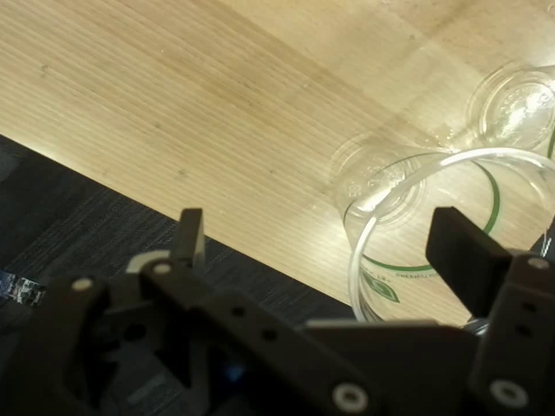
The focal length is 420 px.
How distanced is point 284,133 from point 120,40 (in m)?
0.104

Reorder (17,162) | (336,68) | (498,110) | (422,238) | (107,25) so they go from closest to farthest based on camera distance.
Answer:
(107,25) → (336,68) → (498,110) → (422,238) → (17,162)

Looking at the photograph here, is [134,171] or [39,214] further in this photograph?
[39,214]

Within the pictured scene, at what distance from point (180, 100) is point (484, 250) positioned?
17.3 cm

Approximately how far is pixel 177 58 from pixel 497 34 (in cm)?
18.0

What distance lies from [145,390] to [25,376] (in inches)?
59.33

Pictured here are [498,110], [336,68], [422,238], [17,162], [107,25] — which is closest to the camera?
[107,25]

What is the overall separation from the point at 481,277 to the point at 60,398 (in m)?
0.119

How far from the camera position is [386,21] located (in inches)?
9.26

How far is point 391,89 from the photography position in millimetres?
249

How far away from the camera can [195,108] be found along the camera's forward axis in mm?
239

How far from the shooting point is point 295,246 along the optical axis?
0.913ft

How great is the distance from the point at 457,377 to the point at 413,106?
199 millimetres

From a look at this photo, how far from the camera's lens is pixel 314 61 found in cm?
23.8

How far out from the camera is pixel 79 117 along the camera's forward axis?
0.232 metres

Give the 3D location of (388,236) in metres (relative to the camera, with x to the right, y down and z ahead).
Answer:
(0.073, 0.018, 0.284)

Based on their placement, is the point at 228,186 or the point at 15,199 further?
the point at 15,199

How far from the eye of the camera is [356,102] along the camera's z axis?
0.249 m

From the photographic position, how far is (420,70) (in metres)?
0.247

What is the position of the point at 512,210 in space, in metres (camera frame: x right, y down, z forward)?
(0.154, 0.002, 0.289)

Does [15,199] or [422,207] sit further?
[15,199]

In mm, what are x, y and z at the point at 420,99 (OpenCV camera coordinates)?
(83, -64, 253)

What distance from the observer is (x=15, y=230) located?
115.3 centimetres
